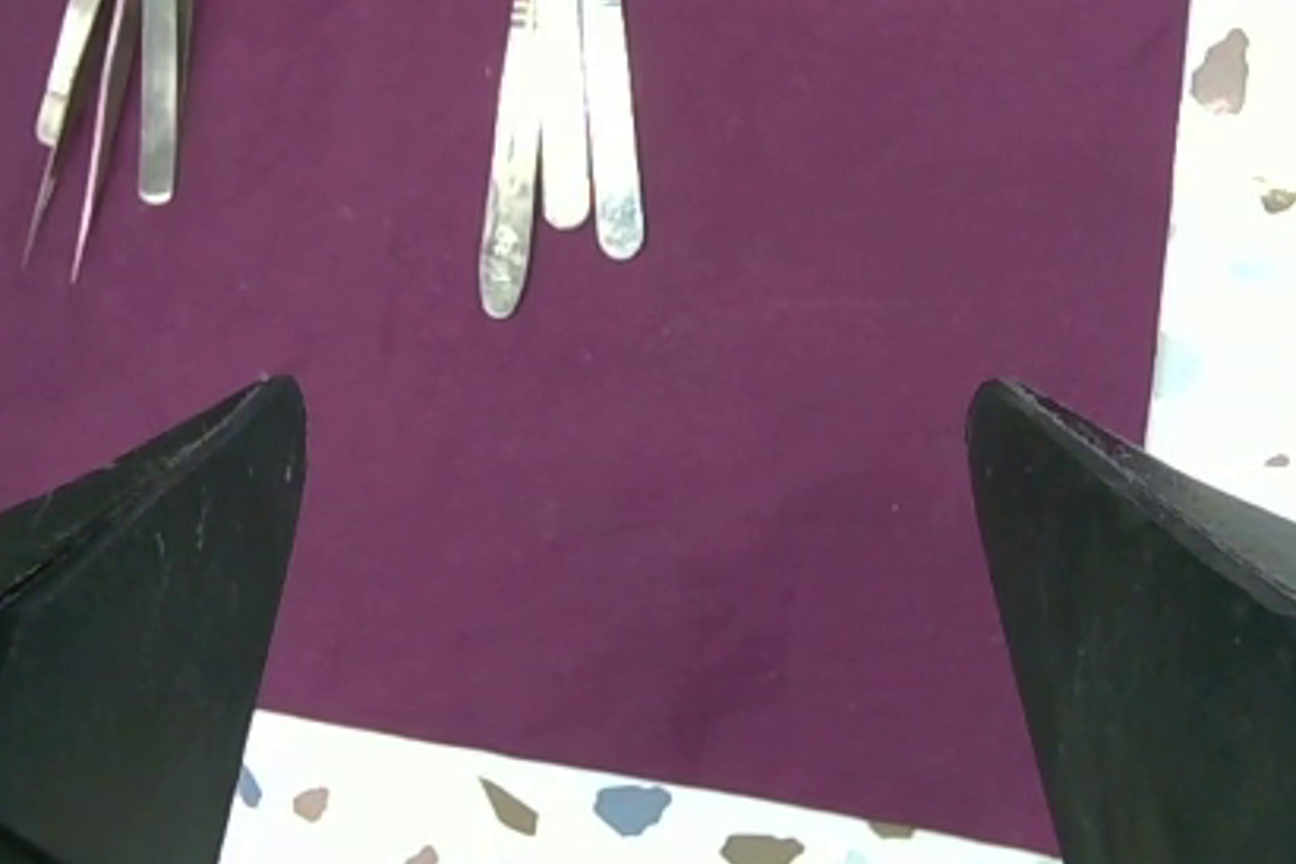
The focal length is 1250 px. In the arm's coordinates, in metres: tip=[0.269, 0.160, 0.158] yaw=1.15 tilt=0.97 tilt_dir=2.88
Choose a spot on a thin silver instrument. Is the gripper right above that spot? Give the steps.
Thin silver instrument: pixel (610, 99)
Where the gripper would land: (779, 385)
Offset right in the picture ≈ -0.040 m
Offset up in the picture ≈ 0.069 m
Picture right, in the arm's axes = (cos(yaw), sin(yaw)) = (cos(1.15), sin(1.15)) = (0.408, 0.913)
Picture up, in the arm's axes = (-sin(yaw), cos(yaw)) = (-0.913, 0.408)
Move = offset right * picture right + offset up * picture up = -0.040 * (0.408, 0.913) + 0.069 * (-0.913, 0.408) = (-0.079, -0.008) m
New position = tip + move = (0.269, 0.160) + (-0.079, -0.008) = (0.190, 0.152) m
Length of the move = sqrt((-0.079)^2 + (-0.008)^2) = 0.079 m
Lined up (within 0.02 m)? 0.079 >= 0.02, so no
